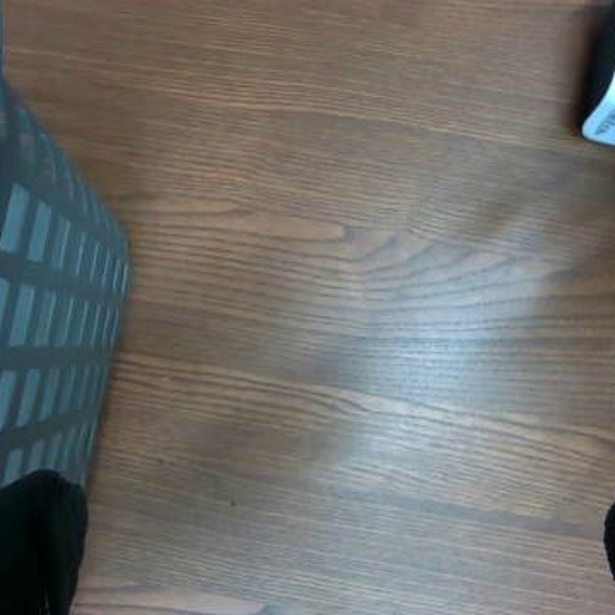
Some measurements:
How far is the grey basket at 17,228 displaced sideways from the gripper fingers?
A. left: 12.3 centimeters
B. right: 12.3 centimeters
A
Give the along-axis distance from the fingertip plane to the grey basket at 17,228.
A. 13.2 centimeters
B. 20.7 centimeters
A
